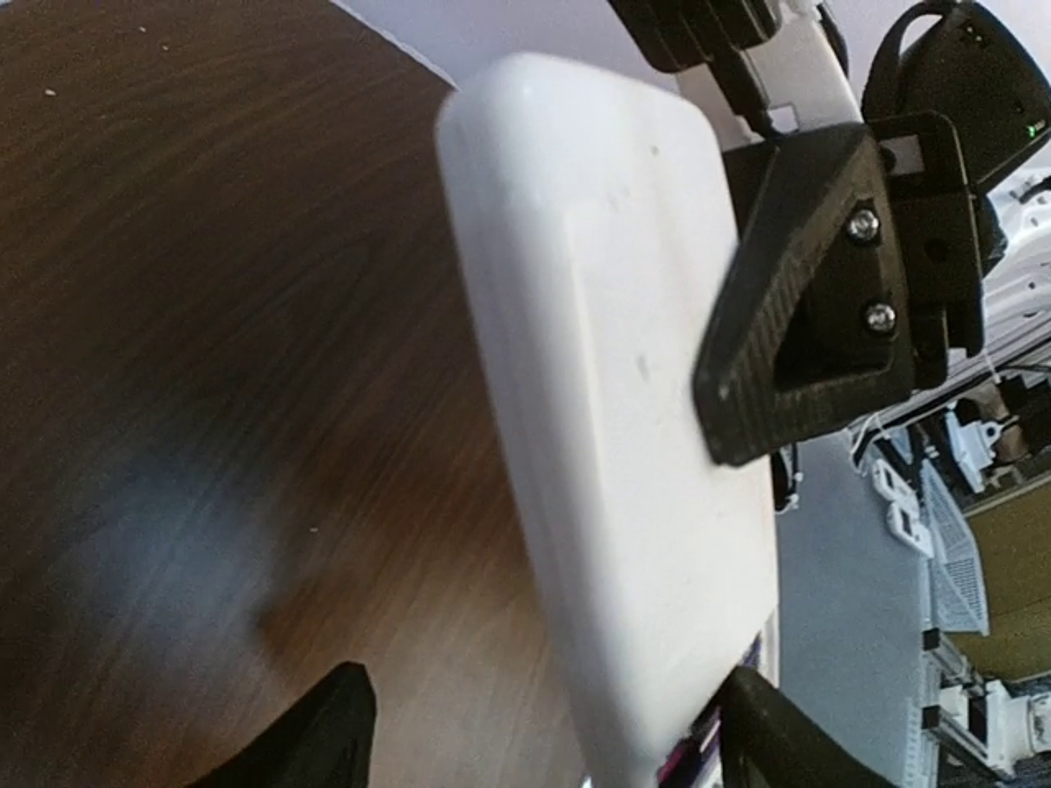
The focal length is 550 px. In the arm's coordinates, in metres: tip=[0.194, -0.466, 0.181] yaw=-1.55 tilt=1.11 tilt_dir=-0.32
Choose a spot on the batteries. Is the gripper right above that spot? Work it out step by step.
Batteries: at (698, 760)
Spot straight below the gripper: (545, 697)
Gap right in the image: about 0.020 m
Gap up in the image: about -0.013 m
Image right, in the arm's axes = (cos(yaw), sin(yaw)) = (cos(-1.55), sin(-1.55)) = (0.021, -1.000)
Image up, in the arm's axes = (-sin(yaw), cos(yaw)) = (1.000, 0.021)
Move = gap right * image right + gap up * image up = 0.020 * (0.021, -1.000) + (-0.013) * (1.000, 0.021) = (-0.013, -0.020) m
Goal = tip + move = (0.194, -0.466) + (-0.013, -0.020) = (0.181, -0.486) m
Distance to move = sqrt((-0.013)^2 + (-0.020)^2) = 0.024 m
Lined up (within 0.02 m)? 0.024 >= 0.02, so no
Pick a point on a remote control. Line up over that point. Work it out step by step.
Remote control: at (608, 378)
Spot straight below the gripper: (545, 697)
Gap right in the image: about -0.026 m (as if seen from straight overhead; perspective puts the point's pixel right of the landing spot)
Gap up in the image: about 0.030 m
Image right, in the arm's axes = (cos(yaw), sin(yaw)) = (cos(-1.55), sin(-1.55)) = (0.021, -1.000)
Image up, in the arm's axes = (-sin(yaw), cos(yaw)) = (1.000, 0.021)
Move = gap right * image right + gap up * image up = -0.026 * (0.021, -1.000) + 0.030 * (1.000, 0.021) = (0.029, 0.027) m
Goal = tip + move = (0.194, -0.466) + (0.029, 0.027) = (0.223, -0.439) m
Distance to move = sqrt(0.029^2 + 0.027^2) = 0.040 m
Already lined up (within 0.02 m)? 0.040 >= 0.02, so no
